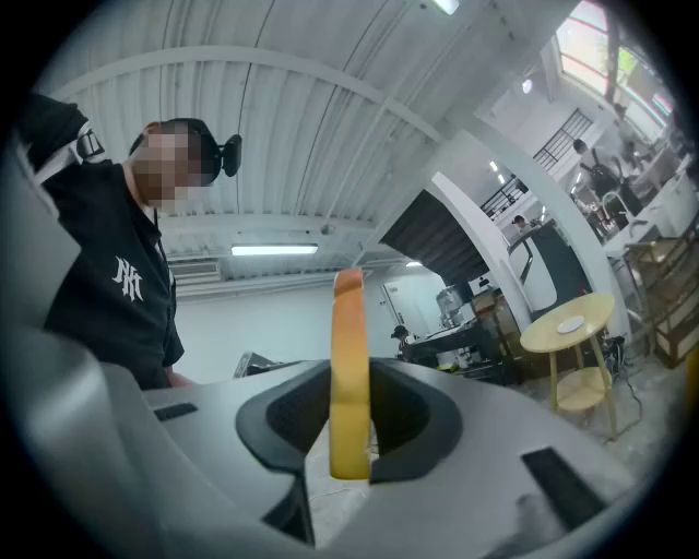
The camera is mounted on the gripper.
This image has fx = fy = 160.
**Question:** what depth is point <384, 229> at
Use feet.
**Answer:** 9.0 ft

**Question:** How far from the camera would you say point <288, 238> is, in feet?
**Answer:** 8.1 ft

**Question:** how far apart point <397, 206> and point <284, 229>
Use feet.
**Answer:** 5.3 ft

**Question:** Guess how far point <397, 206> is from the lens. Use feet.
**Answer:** 7.4 ft

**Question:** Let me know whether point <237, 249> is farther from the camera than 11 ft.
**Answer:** no

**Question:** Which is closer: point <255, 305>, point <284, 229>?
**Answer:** point <284, 229>

